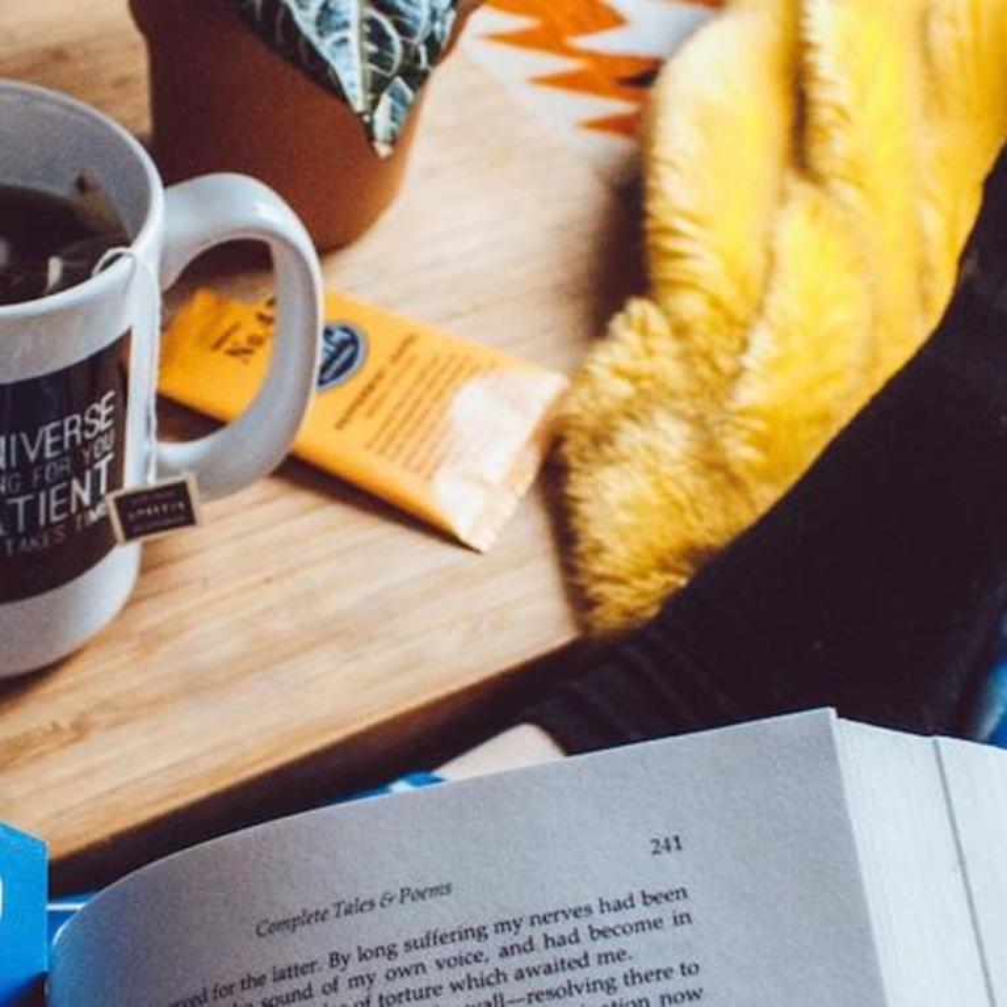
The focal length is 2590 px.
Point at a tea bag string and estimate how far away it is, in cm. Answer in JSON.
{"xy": [146, 339], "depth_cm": 61.5}
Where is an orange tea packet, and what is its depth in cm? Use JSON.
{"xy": [385, 405], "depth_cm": 74.2}
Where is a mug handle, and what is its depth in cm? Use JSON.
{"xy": [293, 327], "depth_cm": 65.0}
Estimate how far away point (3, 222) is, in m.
0.633
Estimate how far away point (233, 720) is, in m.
0.679
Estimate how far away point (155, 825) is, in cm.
66.1
